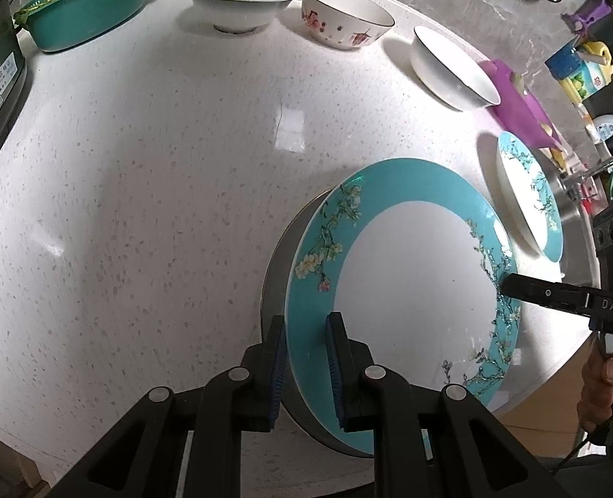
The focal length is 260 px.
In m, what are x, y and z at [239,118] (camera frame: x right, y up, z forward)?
(-0.051, 0.099, 0.180)

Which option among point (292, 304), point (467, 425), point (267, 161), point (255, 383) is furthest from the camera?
point (267, 161)

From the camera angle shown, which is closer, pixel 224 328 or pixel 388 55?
pixel 224 328

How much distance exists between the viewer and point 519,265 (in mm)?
240

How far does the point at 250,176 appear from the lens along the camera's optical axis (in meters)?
0.168

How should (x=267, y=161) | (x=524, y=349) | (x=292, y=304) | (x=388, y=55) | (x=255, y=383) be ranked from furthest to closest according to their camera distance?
(x=388, y=55)
(x=524, y=349)
(x=267, y=161)
(x=292, y=304)
(x=255, y=383)

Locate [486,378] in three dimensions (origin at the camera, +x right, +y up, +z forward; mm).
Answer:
(130, -92, 143)

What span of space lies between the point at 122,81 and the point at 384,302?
0.910 feet

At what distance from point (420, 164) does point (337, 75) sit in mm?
148

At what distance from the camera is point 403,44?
1.054 ft

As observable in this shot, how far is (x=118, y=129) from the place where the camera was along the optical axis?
14.9 cm

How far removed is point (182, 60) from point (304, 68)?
0.120 meters

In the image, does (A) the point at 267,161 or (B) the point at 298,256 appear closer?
(B) the point at 298,256

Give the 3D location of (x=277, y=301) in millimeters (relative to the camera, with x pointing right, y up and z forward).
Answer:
(-15, -28, 140)

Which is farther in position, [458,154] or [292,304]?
[458,154]

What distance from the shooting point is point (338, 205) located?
13.8cm

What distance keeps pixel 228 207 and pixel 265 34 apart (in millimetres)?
230

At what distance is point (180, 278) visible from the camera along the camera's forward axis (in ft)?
0.452

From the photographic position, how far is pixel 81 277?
118mm

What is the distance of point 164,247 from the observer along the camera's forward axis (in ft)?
0.458

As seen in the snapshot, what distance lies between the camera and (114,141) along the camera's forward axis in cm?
14.6

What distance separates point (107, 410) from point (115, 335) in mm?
48

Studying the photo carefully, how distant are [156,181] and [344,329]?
0.470 feet
